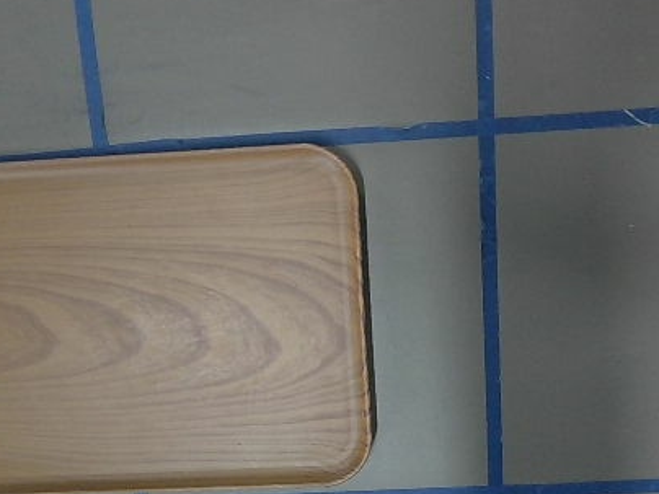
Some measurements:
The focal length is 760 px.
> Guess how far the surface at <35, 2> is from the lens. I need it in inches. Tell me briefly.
About 19.1 inches from the camera.
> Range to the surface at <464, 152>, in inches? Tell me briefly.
I'd estimate 18.7 inches.
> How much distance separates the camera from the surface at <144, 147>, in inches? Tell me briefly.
I'd estimate 19.3 inches.
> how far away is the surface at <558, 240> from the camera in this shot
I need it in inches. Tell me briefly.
Somewhere near 18.7 inches.
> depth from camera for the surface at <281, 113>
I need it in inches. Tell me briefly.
The surface at <281, 113> sits about 18.9 inches away.
